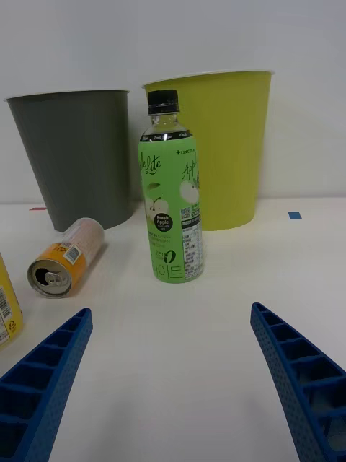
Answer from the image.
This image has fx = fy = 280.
Operator: What is the direct line distance between the green bottle at x=172, y=195 and the can at x=66, y=258? No need to be exact.
Robot: About 14 cm.
Operator: Actual length of the green bottle, please. No need to be exact.
Robot: 21 cm end to end.
Operator: How wide is the green bottle from the gripper's point of view? No need to be exact.
Robot: Maybe 6 cm.
Operator: camera to the can distance pls
No need to be exact.
Robot: The camera is 32 cm from the can.
Operator: What's the distance from my viewpoint to the green bottle? No need to be exact.
Robot: Roughly 29 cm from the viewpoint.
